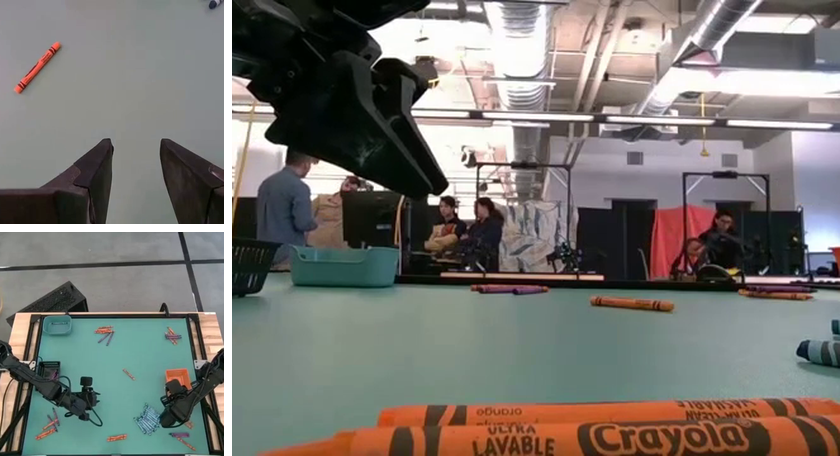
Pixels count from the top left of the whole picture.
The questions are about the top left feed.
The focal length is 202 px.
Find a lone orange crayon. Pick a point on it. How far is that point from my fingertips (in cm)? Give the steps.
Where the fingertips would meet: at (136, 149), depth ≈ 11.0 cm
Lone orange crayon: at (38, 66), depth ≈ 26.3 cm
Forward = object depth − fingertip depth = 26.3 − 11.0 = 15.3 cm
Right of the fingertips ≈ -11.4 cm
Down from the fingertips ≈ -8.1 cm
Total distance = √(forward² + right² + down²) = √(15.3² + (-11.4)² + (-8.1)²) = 20.7 cm
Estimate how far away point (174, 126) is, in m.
0.20
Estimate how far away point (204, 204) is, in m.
0.06
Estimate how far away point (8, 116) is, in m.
0.26
